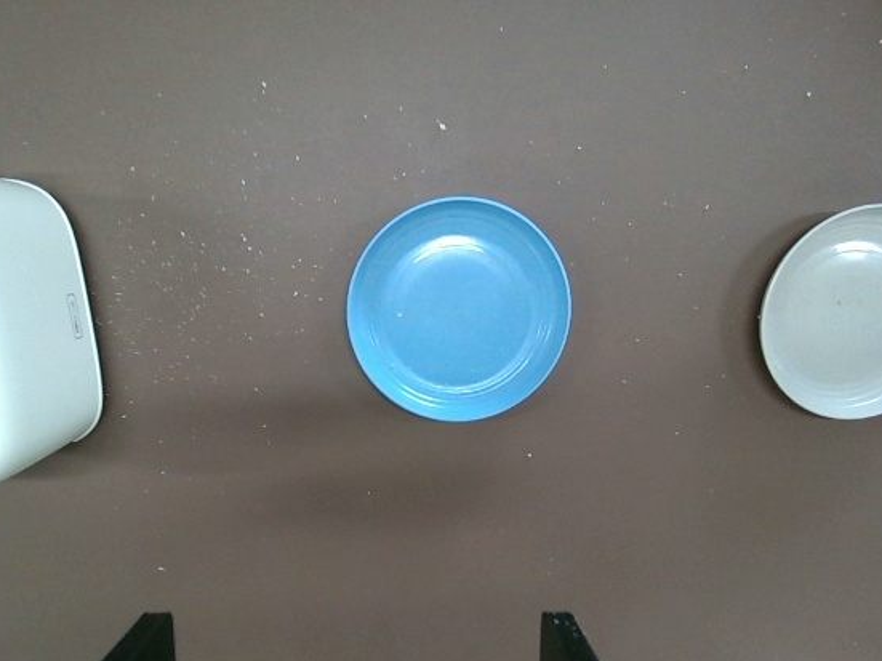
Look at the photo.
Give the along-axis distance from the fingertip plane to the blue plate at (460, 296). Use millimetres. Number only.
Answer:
410
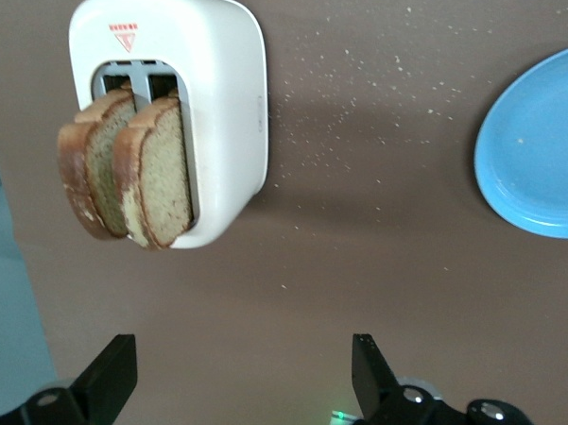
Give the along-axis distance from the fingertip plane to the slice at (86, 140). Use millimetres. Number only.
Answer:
92
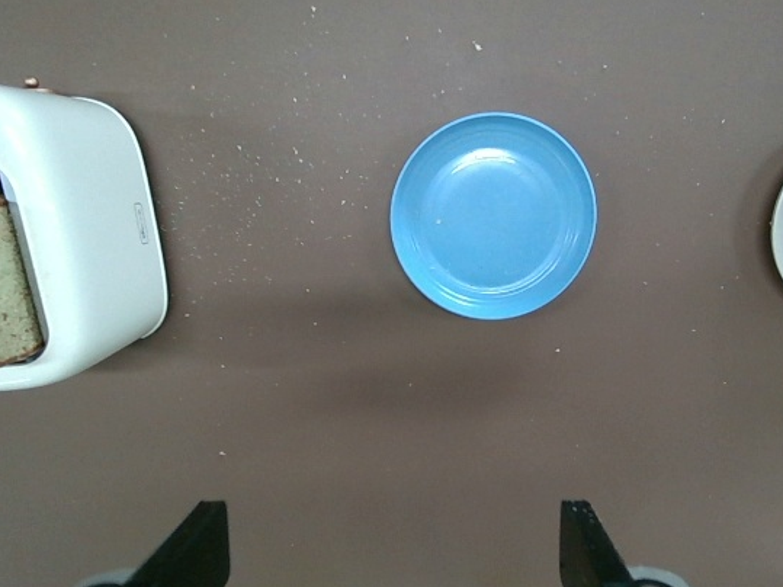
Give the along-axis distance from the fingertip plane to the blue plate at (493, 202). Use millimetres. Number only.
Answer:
403
